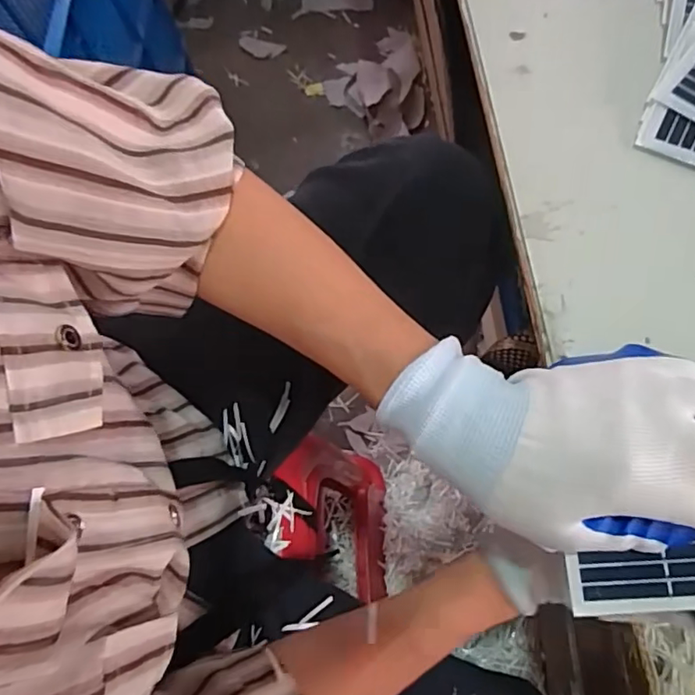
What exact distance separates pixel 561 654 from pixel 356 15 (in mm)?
1581

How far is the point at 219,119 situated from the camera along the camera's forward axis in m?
0.298

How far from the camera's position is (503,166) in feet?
1.162

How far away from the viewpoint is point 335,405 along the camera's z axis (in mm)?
1142

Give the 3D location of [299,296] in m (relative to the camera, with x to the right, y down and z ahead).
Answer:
(-0.021, -0.024, 0.286)

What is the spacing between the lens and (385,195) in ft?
1.238

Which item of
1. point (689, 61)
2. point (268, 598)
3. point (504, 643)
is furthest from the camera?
point (504, 643)

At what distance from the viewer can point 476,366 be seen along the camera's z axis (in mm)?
271

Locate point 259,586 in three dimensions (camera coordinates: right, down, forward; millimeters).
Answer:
(-66, 190, 452)

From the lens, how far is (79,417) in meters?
0.272

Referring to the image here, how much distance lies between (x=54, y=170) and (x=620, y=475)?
0.810 feet

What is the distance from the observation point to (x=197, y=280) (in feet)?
1.027

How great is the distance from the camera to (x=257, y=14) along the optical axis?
1.602 meters

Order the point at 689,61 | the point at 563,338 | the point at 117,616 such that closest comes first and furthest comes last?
the point at 117,616, the point at 563,338, the point at 689,61

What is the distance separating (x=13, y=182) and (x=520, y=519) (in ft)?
0.777

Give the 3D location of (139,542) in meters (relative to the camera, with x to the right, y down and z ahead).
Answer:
(-0.095, 0.092, 0.278)

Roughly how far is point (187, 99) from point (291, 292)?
0.359 feet

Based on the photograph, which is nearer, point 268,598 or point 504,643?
point 268,598

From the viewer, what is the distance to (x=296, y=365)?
451 millimetres

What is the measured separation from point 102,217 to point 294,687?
0.263 meters

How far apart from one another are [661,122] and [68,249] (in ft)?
1.080

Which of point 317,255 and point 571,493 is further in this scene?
point 317,255
